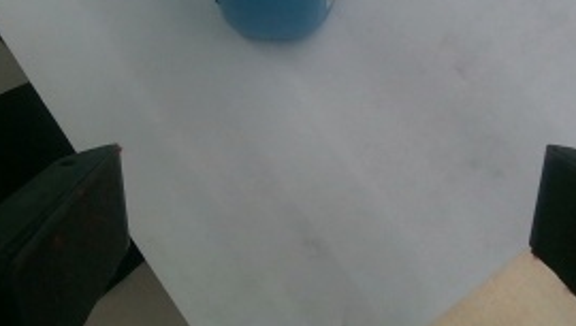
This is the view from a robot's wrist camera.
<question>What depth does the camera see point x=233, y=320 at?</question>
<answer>211 millimeters</answer>
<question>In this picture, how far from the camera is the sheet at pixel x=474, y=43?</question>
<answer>204 millimeters</answer>
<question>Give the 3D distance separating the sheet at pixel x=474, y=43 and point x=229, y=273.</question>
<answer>150 millimeters</answer>
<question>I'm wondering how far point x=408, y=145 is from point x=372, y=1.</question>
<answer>68 millimeters</answer>
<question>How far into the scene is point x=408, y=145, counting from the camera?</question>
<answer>205 millimeters</answer>
